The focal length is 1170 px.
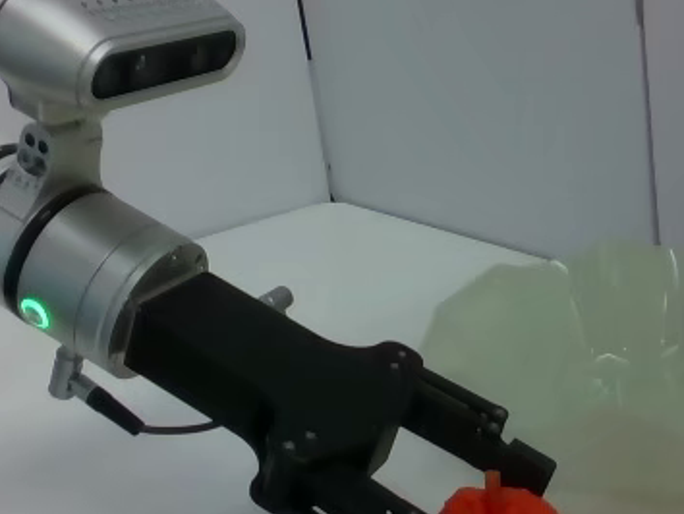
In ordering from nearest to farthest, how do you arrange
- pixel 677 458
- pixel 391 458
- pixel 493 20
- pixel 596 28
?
1. pixel 677 458
2. pixel 391 458
3. pixel 596 28
4. pixel 493 20

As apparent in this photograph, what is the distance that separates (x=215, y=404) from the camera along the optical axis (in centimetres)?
39.8

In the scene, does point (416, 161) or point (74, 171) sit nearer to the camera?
point (74, 171)

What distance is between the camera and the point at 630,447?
47.5cm

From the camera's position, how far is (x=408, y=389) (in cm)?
39.1

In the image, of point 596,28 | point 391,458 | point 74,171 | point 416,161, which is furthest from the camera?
point 416,161

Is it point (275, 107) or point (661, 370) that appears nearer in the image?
point (661, 370)

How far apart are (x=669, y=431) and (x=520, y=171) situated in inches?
14.79

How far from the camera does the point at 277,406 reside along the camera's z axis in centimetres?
38.2

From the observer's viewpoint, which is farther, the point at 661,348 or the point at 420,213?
the point at 420,213

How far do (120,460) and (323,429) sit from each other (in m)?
0.26

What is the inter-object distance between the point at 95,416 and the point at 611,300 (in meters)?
0.30

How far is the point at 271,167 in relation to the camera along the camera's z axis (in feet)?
3.37

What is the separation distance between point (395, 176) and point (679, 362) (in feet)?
1.31

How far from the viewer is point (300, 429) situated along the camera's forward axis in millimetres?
376

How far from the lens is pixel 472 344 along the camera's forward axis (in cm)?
58.0

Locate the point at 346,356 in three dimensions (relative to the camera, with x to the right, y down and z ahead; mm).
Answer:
(2, 34, 396)

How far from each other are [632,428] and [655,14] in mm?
292

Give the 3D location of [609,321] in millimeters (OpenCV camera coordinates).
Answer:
(144, 35, 624)

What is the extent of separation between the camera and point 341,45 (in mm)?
974

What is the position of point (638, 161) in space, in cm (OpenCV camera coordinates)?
(18.1, -5.8, 70.8)

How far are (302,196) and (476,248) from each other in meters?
0.24

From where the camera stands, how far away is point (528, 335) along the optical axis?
0.61 metres
